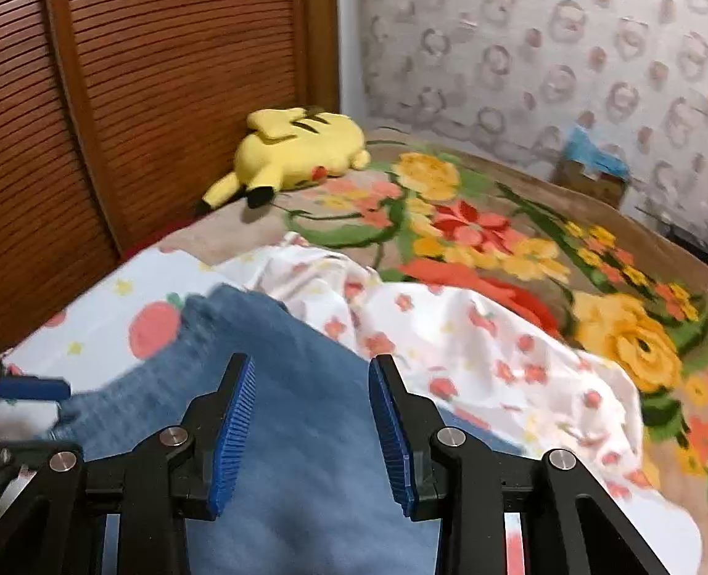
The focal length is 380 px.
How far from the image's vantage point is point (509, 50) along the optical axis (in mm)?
1309

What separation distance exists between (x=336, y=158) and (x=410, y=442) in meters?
0.926

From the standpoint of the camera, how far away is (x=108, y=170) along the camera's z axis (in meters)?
0.646

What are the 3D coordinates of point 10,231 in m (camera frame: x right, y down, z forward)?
(-0.653, -0.099, 0.513)

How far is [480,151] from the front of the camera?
1669 millimetres

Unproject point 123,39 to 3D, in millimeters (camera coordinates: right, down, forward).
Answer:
(-438, -484, 531)

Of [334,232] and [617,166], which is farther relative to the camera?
[617,166]

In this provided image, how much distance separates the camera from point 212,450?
0.245 feet

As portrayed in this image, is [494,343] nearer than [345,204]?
Yes

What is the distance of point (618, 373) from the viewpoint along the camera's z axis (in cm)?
48.7

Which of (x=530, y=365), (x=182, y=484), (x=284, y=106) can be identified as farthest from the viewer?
(x=284, y=106)

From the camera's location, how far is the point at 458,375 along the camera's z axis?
1.634 feet

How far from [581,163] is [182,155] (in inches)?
56.10

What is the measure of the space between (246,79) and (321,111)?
27.1 centimetres

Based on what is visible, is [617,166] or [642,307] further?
[617,166]

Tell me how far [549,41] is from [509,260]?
112.8 centimetres

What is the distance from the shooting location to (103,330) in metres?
0.330

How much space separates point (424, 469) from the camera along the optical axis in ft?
0.245

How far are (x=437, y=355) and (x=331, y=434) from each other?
0.331 meters

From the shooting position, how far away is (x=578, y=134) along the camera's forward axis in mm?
1346

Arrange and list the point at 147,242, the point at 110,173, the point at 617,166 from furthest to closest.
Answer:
the point at 617,166
the point at 147,242
the point at 110,173

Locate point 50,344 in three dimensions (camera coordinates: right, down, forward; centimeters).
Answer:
(-31.6, 6.6, 31.0)

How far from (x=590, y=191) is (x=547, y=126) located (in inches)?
14.76
